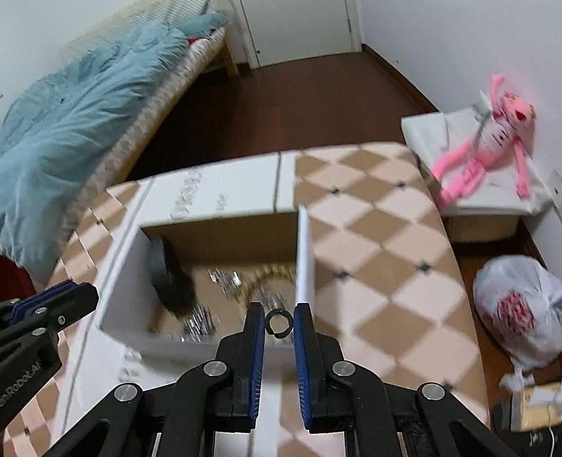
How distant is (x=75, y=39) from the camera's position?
5.413 feet

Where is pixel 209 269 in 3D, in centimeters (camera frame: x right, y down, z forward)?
(-7.9, 4.5, 31.7)

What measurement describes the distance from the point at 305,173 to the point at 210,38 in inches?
62.31

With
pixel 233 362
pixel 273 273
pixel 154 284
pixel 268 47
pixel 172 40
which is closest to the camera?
pixel 233 362

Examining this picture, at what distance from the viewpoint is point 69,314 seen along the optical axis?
128 mm

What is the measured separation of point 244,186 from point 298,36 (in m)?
2.177

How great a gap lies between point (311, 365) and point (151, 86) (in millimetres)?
1020

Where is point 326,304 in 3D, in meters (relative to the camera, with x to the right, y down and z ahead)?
(0.043, 0.070, 0.264)

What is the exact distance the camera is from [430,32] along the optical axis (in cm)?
92.0

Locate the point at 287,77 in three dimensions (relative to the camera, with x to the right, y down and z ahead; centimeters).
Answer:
(4.6, -106.6, 187.8)

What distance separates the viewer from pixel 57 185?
454mm

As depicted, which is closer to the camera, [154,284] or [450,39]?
[154,284]

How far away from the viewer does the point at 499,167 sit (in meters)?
0.643

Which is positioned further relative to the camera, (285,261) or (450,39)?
(450,39)

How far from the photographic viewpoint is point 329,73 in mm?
1805

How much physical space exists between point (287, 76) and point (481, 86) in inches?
57.60

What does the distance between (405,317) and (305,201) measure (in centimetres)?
18.5

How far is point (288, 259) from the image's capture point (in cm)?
30.3

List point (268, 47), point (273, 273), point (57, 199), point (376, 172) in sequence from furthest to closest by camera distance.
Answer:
point (268, 47), point (57, 199), point (376, 172), point (273, 273)

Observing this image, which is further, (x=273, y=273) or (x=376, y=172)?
(x=376, y=172)

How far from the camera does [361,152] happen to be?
1.321 feet

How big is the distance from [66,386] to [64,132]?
532mm

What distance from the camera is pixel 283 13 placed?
1829mm
